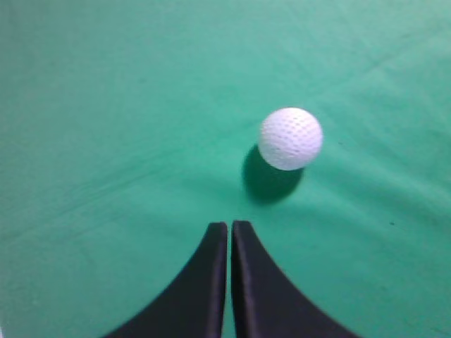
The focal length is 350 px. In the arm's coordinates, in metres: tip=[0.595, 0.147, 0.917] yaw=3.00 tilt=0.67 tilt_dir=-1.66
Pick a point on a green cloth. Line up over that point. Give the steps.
Green cloth: pixel (135, 101)
Going straight down, the gripper lands at: (236, 255)
Offset right in the picture ~ -0.074 m
Offset up in the picture ~ 0.107 m
Picture right, in the arm's axes = (cos(yaw), sin(yaw)) = (cos(3.00), sin(3.00)) = (-0.990, 0.141)
Picture up, in the arm's axes = (-sin(yaw), cos(yaw)) = (-0.141, -0.990)
Move = offset right * picture right + offset up * picture up = -0.074 * (-0.990, 0.141) + 0.107 * (-0.141, -0.990) = (0.058, -0.116) m
Goal = tip + move = (0.595, 0.147) + (0.058, -0.116) = (0.653, 0.031) m
Distance to move = sqrt(0.058**2 + (-0.116)**2) = 0.130 m
Lined up before the move (within 0.02 m)? 0.130 >= 0.02, so no
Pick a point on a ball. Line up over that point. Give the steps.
Ball: pixel (290, 142)
Going straight down, the gripper lands at: (236, 255)
Offset right in the picture ~ 0.031 m
Offset up in the picture ~ 0.063 m
Picture right, in the arm's axes = (cos(yaw), sin(yaw)) = (cos(3.00), sin(3.00)) = (-0.990, 0.141)
Picture up, in the arm's axes = (-sin(yaw), cos(yaw)) = (-0.141, -0.990)
Move = offset right * picture right + offset up * picture up = 0.031 * (-0.990, 0.141) + 0.063 * (-0.141, -0.990) = (-0.040, -0.058) m
Goal = tip + move = (0.595, 0.147) + (-0.040, -0.058) = (0.555, 0.089) m
Distance to move = sqrt((-0.040)**2 + (-0.058)**2) = 0.070 m
Lined up before the move (within 0.02 m)? 0.070 >= 0.02, so no
